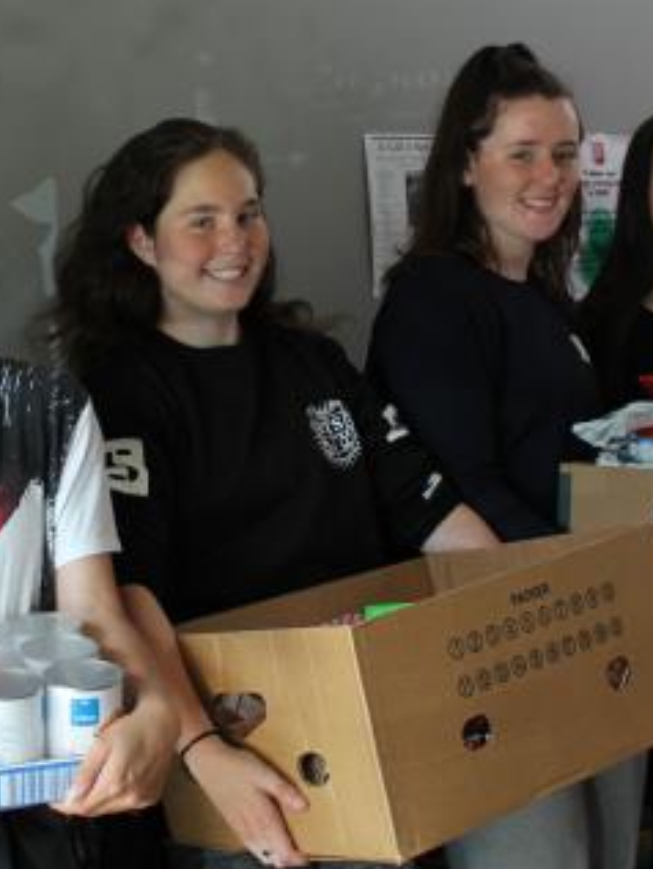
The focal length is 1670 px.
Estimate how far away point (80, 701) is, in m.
1.534
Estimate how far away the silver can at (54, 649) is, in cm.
161.3
